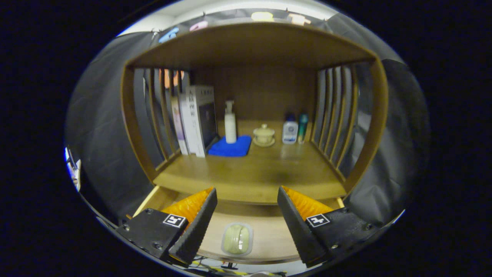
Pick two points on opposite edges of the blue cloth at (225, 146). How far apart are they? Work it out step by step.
Actual size ≈ 13.9 cm
Opposite edges: (211, 146), (249, 146)
Apparent size = 249 − 211 = 38 px
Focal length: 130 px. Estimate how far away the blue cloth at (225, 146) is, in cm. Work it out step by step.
Distance from the camera = focal length × actual size / apparent size = 130 × 13.9 / 38 = 47.6 cm
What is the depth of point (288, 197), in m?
0.12
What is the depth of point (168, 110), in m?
0.36
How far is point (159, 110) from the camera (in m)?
0.84
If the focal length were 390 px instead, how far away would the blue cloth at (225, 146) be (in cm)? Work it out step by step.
Distance from the camera = focal length × actual size / apparent size = 390 × 13.9 / 38 = 142.7 cm
